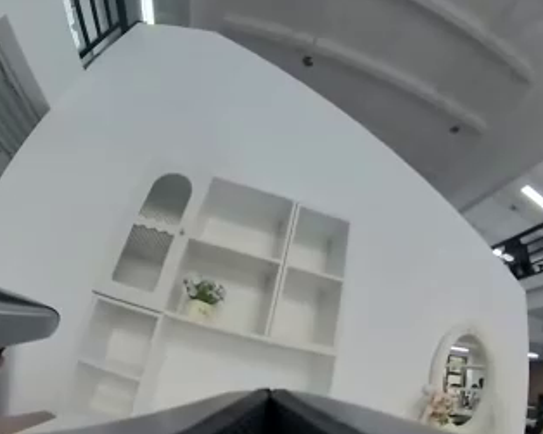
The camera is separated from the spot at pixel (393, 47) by 160.3 inches.
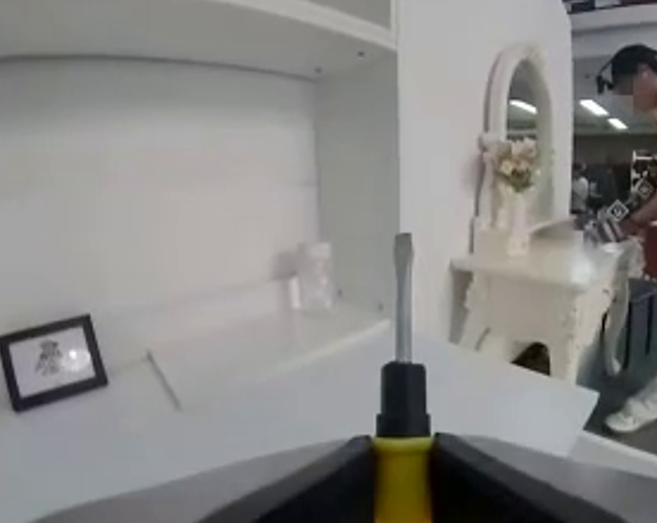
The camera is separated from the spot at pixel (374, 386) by 19.4 inches.
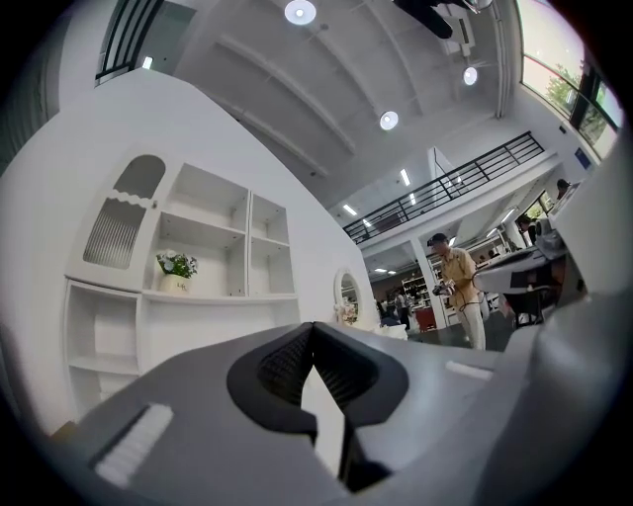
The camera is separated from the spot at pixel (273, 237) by 41.0 inches.
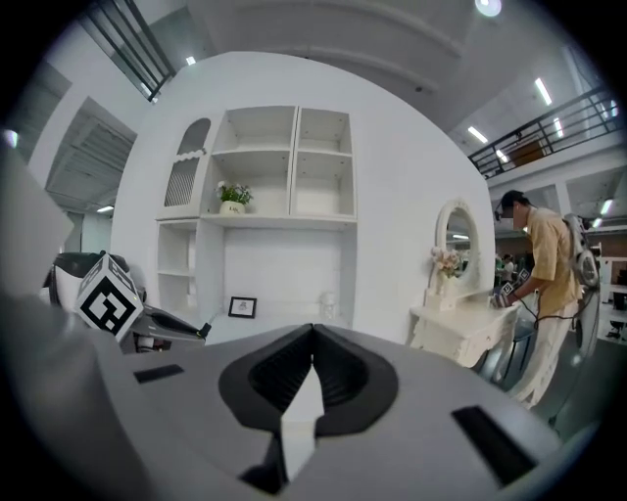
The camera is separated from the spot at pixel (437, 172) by 37.1 inches.
